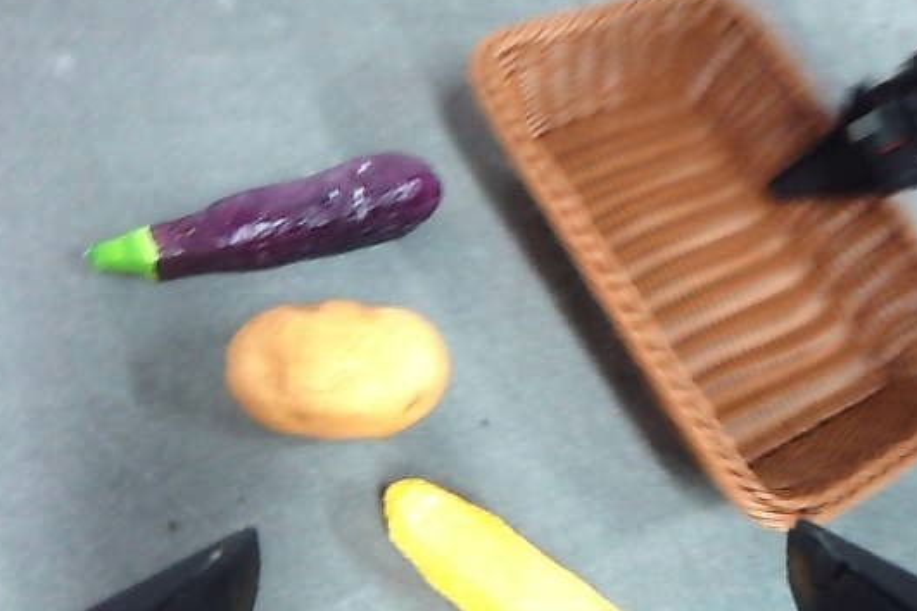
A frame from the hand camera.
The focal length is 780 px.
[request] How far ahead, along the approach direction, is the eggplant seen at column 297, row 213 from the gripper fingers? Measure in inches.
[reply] 10.6 inches
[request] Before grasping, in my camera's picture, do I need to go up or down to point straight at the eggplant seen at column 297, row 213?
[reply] up
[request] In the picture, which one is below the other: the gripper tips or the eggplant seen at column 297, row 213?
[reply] the gripper tips
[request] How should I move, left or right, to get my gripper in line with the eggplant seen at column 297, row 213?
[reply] left
